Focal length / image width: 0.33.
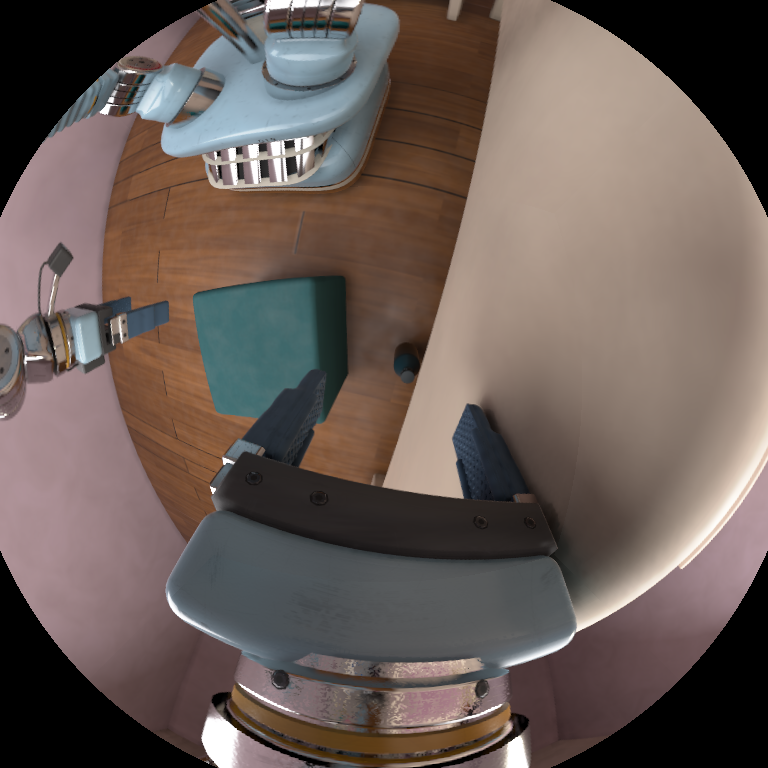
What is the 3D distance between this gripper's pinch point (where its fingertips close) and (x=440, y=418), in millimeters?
105

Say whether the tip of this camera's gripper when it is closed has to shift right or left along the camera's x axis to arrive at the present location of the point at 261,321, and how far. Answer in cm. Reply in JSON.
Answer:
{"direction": "left", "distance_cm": 23.7}

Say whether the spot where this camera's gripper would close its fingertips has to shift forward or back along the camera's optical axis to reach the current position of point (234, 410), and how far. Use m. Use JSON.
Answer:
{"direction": "forward", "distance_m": 0.365}

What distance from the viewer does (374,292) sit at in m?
0.661

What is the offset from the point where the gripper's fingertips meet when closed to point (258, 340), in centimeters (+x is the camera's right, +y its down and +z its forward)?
(-24.9, -9.9, 29.1)

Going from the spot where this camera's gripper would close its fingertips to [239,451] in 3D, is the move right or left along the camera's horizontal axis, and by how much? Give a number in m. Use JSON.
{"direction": "left", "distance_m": 0.053}

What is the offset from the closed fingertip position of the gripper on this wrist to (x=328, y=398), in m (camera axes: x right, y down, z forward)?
(-0.126, 0.017, 0.385)

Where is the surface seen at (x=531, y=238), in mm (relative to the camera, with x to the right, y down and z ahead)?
(89, -88, 116)

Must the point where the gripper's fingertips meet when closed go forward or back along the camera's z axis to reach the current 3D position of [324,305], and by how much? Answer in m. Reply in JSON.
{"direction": "forward", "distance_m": 0.316}

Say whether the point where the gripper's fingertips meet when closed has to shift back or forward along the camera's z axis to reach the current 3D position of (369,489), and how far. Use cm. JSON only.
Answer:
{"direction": "back", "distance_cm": 9.0}

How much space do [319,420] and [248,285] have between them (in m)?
0.307

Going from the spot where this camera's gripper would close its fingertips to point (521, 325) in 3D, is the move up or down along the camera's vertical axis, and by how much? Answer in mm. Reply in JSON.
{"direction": "up", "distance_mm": 46}

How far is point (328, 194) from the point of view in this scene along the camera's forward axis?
54.6 cm

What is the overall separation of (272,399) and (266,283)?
23.7 cm

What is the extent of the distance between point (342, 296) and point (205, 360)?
1.220 feet

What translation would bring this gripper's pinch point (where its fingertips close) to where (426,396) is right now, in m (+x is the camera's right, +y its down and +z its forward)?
(0.051, 0.002, 0.179)

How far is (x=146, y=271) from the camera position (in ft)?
2.069

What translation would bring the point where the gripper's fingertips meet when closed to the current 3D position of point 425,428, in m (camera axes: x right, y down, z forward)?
(0.044, 0.039, 0.141)

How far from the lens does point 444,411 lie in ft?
0.772

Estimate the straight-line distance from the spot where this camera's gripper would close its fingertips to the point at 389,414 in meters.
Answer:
0.670
